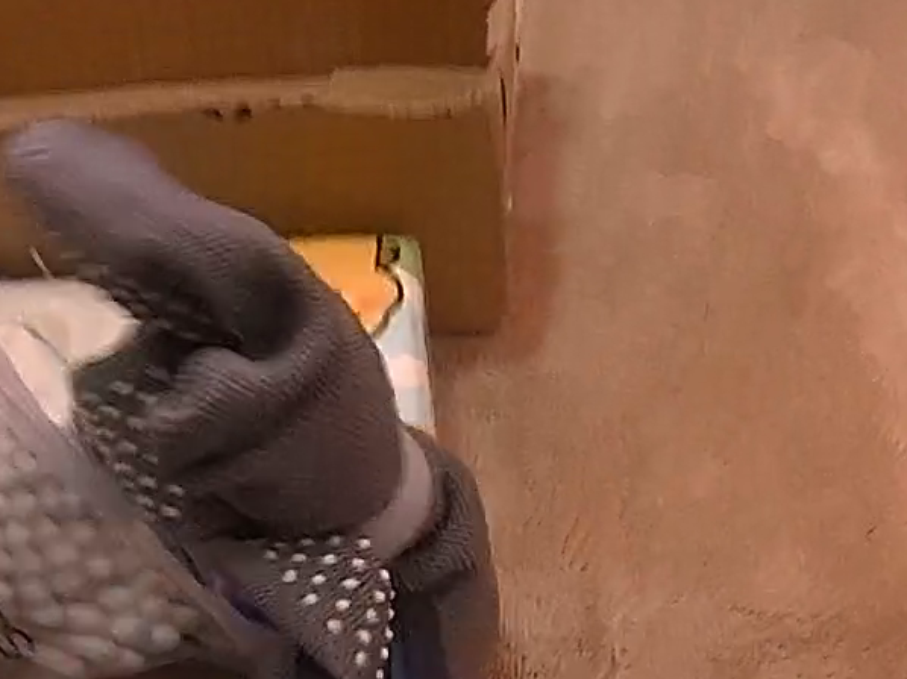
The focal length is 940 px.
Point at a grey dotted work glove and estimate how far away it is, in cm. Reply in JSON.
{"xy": [244, 417], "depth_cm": 10.9}
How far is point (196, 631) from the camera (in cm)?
14.3
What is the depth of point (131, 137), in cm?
18.1
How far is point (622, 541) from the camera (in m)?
0.18
